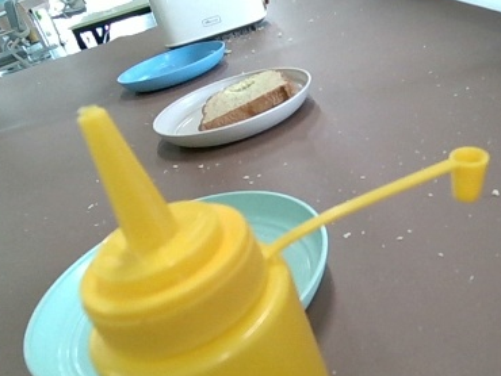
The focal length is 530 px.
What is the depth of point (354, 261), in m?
0.344
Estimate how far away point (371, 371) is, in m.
0.264
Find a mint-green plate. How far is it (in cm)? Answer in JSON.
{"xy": [58, 327], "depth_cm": 33.9}
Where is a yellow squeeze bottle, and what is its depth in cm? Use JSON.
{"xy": [206, 352], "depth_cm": 9.9}
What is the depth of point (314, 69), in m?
0.743
